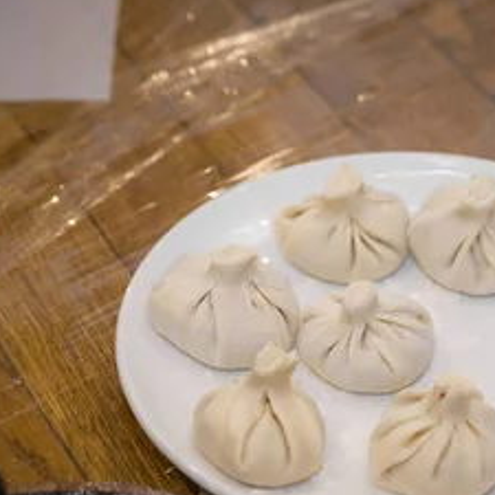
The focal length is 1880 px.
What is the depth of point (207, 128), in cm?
99.1
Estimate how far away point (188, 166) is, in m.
0.97
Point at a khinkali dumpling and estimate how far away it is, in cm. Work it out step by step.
Location: (225, 306)
Edges: (152, 300), (300, 313)
Size in pixels = sqrt((300 - 152)^2 + (313 - 300)^2) = 149 px
Real size: about 6.7 cm
Distance = focal length * real size / size in pixels = 1880 * 6.7 / 149 = 84.5 cm
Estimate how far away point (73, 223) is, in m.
0.94
